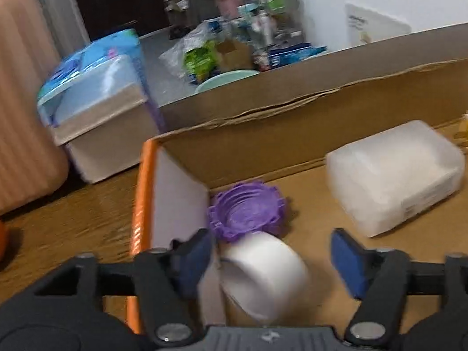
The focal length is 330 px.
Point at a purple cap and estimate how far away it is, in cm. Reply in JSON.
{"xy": [247, 209], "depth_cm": 22.6}
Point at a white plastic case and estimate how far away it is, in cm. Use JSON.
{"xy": [396, 177], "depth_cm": 20.0}
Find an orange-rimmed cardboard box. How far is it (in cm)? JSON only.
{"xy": [318, 124], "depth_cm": 25.5}
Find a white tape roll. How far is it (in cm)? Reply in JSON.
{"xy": [265, 277], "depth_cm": 14.4}
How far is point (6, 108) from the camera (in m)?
0.233
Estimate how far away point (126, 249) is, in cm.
24.1
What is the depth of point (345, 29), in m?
1.408
